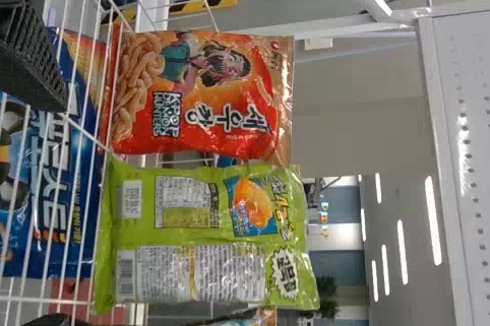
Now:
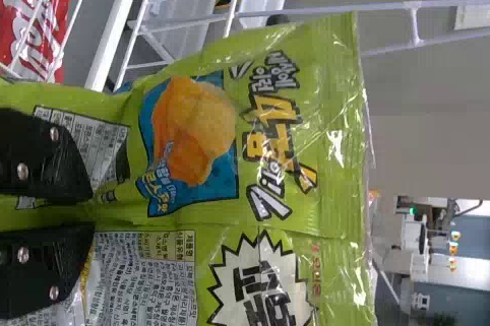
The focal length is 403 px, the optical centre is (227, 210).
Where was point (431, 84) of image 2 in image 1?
[294, 94]
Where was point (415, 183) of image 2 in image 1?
hidden
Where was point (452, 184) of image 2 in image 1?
[318, 167]
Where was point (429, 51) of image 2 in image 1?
hidden
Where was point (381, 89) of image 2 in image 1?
hidden
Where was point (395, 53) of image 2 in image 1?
hidden
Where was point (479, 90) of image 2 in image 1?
[328, 97]
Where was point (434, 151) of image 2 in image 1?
[302, 144]
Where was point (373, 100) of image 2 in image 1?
hidden
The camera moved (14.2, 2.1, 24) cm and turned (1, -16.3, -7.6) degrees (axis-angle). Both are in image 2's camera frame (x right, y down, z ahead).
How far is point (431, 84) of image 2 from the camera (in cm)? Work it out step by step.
Same point in image 1: (294, 94)
Lens distortion: small
With the camera's turn undone = (294, 94) rotated by (-1, 16.3, 7.6) degrees = (437, 109)
Disparity in y = 109 − 84 = 25 px
Pixels from centre = 109 − 210 = -101 px
Depth = (focal length × move down − pixels from centre × move ahead) ÷ disparity = (403 × 2.1 − (-101) × 24) ÷ 25 = (846.3 − (-2424)) ÷ 25 = 3270.3 ÷ 25 = 130.8 cm
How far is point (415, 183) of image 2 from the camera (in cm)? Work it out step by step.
Same point in image 1: hidden, so can't triangulate
Estimated depth ≈ 173.2 cm
